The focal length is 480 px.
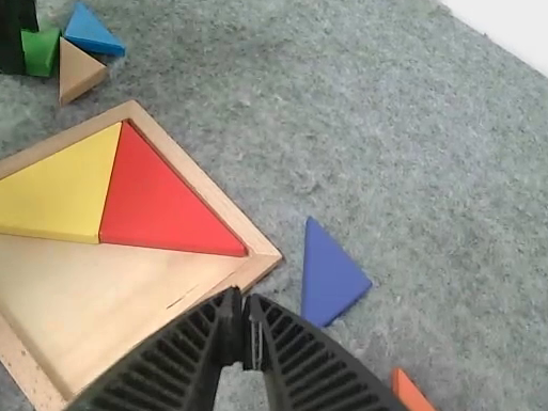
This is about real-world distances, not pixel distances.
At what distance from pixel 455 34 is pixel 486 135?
0.099 m

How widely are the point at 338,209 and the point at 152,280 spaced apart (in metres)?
0.108

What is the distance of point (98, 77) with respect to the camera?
273mm

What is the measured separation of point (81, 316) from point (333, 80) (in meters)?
0.212

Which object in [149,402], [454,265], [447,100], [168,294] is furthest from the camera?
[447,100]

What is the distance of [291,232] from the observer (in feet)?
0.837

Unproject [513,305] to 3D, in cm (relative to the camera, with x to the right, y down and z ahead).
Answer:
(13.1, 5.5, 26.3)

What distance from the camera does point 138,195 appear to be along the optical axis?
0.236m

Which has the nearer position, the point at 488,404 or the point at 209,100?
the point at 488,404

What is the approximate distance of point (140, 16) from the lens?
0.312 meters

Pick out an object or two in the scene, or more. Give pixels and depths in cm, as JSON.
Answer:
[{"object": "dark blue triangle", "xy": [328, 270], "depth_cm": 24.0}]

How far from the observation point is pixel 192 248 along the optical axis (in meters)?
0.231

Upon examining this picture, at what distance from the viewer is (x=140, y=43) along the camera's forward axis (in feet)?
0.984

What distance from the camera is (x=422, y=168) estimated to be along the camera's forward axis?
0.981ft

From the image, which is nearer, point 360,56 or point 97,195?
point 97,195

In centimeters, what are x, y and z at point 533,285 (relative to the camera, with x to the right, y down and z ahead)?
(14.8, 4.6, 27.2)

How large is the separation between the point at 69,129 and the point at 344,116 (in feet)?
0.527

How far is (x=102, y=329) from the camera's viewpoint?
209mm
